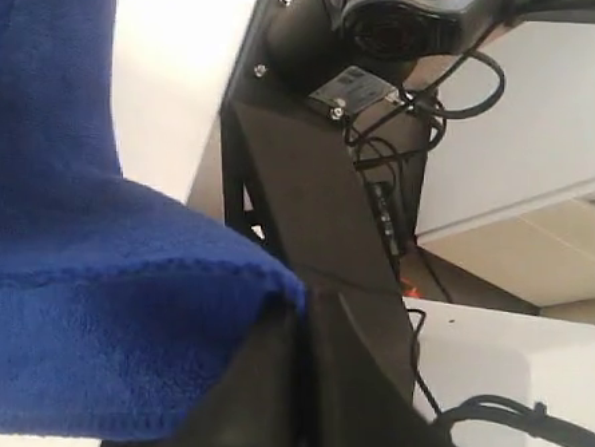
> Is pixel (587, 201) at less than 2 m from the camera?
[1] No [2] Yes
2
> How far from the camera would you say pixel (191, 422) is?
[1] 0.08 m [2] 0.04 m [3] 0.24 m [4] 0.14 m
1
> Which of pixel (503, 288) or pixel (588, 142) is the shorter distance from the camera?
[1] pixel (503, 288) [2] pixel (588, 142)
2
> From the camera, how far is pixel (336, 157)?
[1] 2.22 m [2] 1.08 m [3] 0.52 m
3
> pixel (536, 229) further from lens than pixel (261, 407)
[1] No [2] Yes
2
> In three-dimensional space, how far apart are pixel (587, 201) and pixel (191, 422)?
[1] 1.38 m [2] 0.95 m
1
